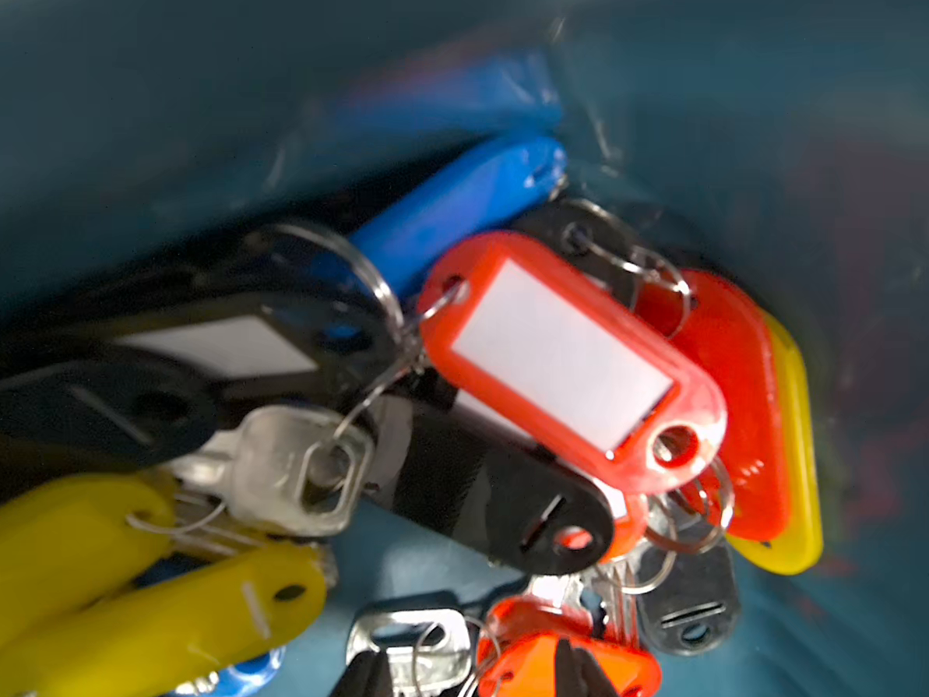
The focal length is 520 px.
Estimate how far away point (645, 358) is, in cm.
7.2
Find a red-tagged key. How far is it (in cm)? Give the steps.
Location: (535, 342)
Edges: (434, 266), (701, 470)
Apparent size = √((701 − 434)² + (470 − 266)²) = 336 px
Actual size ≈ 4.7 cm
Distance from the camera = focal length × actual size / apparent size = 520 × 4.7 / 336 = 7.3 cm
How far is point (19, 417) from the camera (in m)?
0.069
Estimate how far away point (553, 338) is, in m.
0.070
